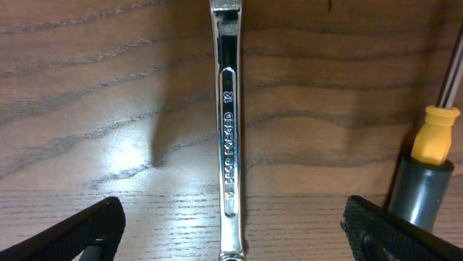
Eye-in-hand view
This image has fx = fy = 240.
(1) does the tool need to go right to center on the screwdriver @ x=425, y=167
(yes/no)
Solution: Yes.
